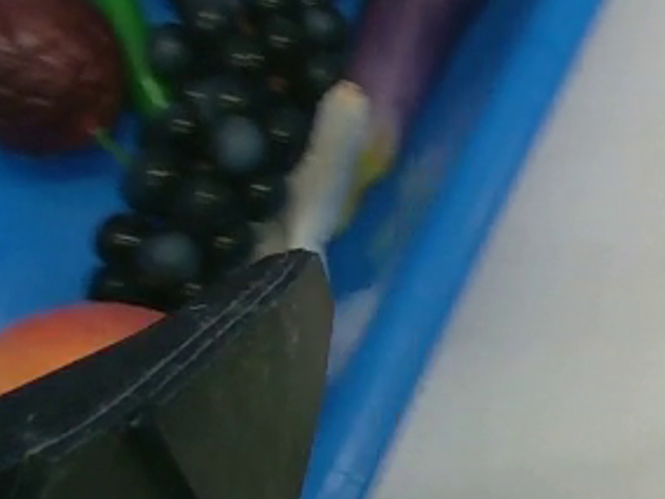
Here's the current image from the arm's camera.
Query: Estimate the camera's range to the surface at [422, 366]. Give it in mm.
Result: 248 mm
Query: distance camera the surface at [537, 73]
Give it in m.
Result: 0.265 m
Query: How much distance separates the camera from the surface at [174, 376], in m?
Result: 0.102 m
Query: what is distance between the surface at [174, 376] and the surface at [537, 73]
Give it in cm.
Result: 18.7 cm
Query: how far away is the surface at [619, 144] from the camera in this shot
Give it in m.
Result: 0.405 m
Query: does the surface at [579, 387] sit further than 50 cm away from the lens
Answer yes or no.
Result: no
